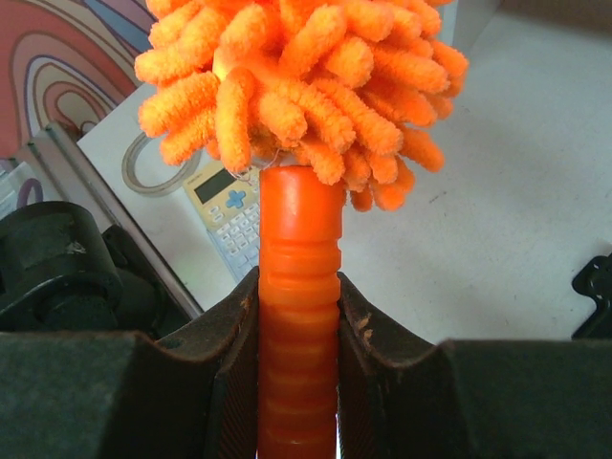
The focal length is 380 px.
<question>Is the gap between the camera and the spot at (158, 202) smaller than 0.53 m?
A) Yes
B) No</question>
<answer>A) Yes</answer>
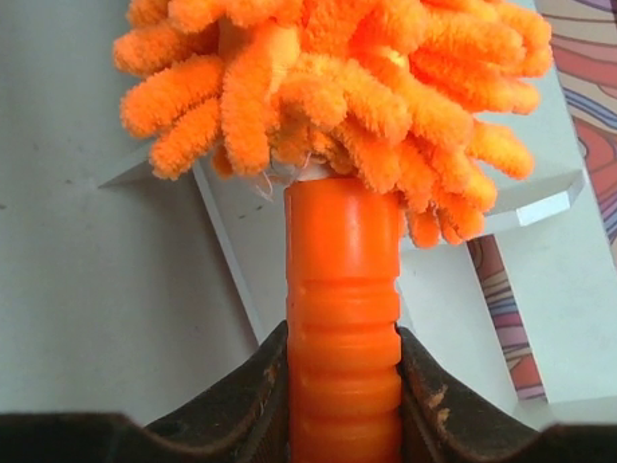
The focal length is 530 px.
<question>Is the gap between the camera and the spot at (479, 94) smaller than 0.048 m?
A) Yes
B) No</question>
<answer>B) No</answer>
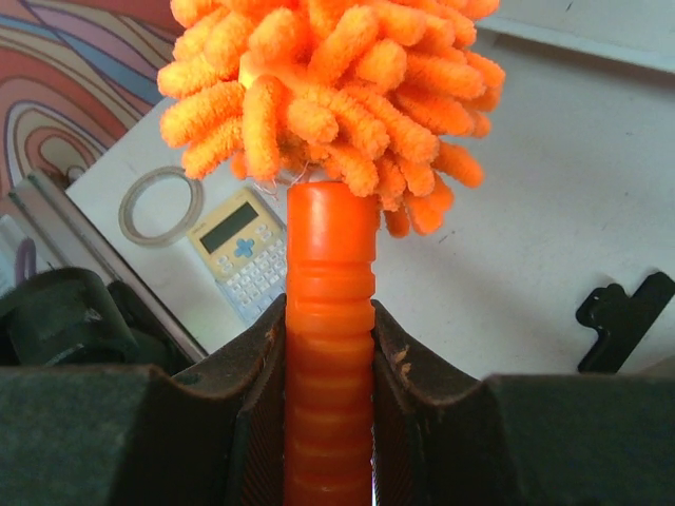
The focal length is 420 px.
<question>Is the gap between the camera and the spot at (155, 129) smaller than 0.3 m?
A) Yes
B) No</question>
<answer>B) No</answer>
